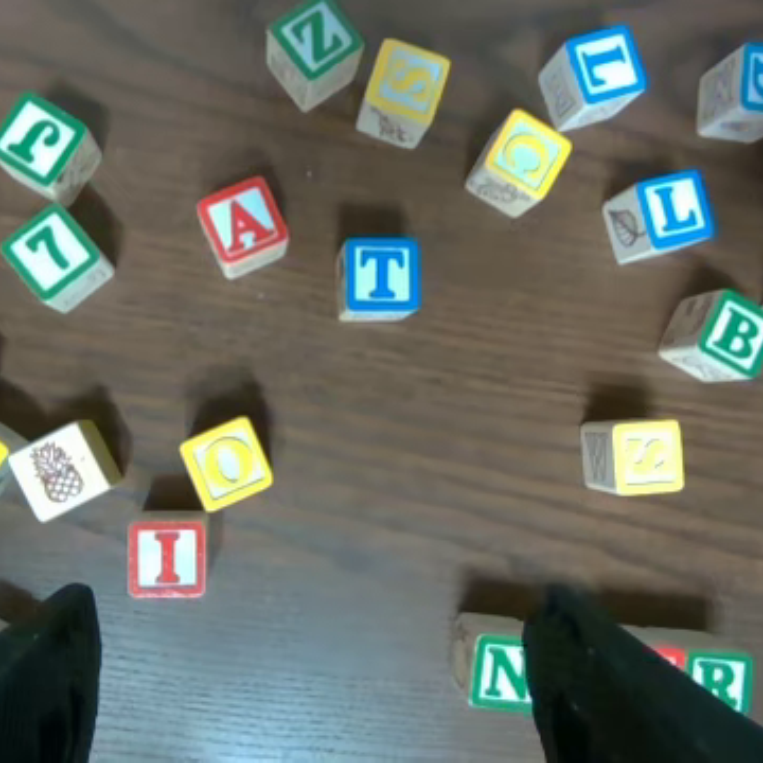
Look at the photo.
The distance from the yellow-faced cube at (225, 454) to the yellow block at (410, 77) is 17.3 centimeters.
The yellow block at (410, 77) is approximately 2.9 centimeters in width.
The span of the yellow-faced cube at (225, 454) from edge to edge is 3.0 centimeters.
